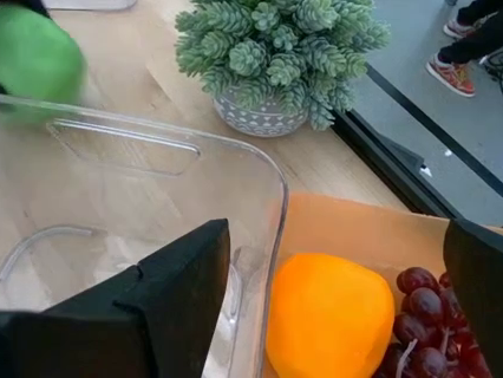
I need to point straight at the green fruit at (11, 40). How much left/right, how much up/down? Use a full sentence.
Answer:
The end effector points straight at the green fruit at (11, 40) after shifting 7.8 in left and 1.9 in up.
How far must the jaws travel forward to reach the level of the green fruit at (11, 40)? Use a full sentence.
Answer:
Along the tool axis, the green fruit at (11, 40) sits beyond the tool tip by 6.5 in.
